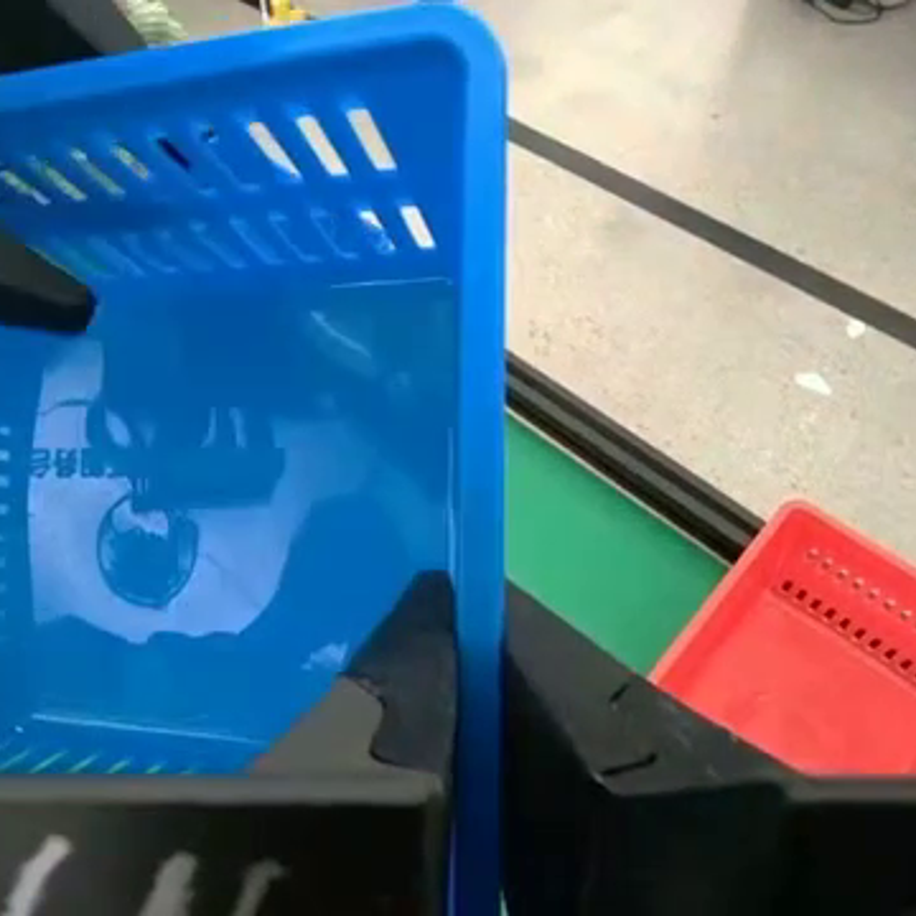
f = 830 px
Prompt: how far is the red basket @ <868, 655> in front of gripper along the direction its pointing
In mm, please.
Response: 217 mm

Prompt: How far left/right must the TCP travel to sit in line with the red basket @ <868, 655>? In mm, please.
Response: Right: 209 mm

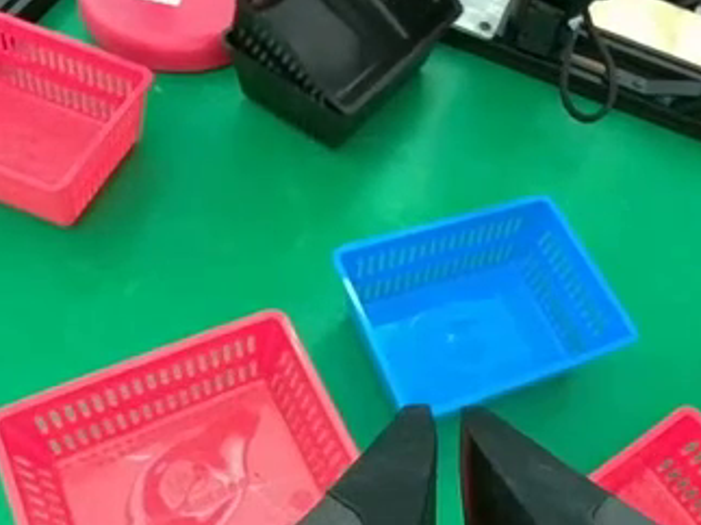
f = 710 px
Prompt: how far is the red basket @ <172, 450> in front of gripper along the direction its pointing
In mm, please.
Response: 241 mm

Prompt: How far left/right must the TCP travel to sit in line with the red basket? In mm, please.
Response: Left: 127 mm

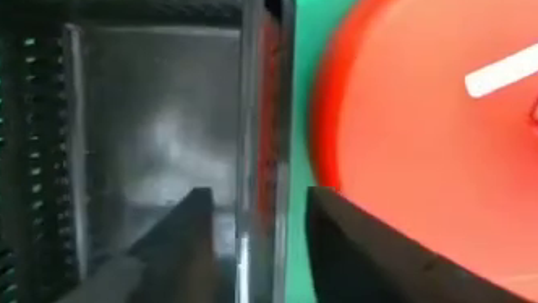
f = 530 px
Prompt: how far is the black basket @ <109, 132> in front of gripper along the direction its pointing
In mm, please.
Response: 109 mm

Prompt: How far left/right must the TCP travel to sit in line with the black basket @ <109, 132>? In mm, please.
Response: Left: 52 mm

